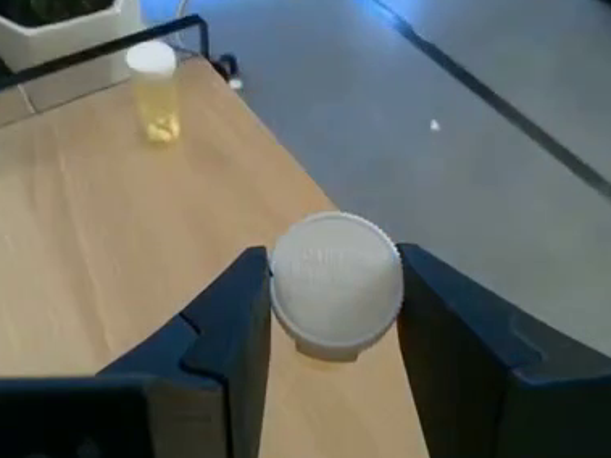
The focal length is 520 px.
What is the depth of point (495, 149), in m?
1.732
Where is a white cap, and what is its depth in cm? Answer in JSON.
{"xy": [337, 279], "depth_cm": 9.7}
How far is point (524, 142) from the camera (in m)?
1.756
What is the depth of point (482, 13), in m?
2.235
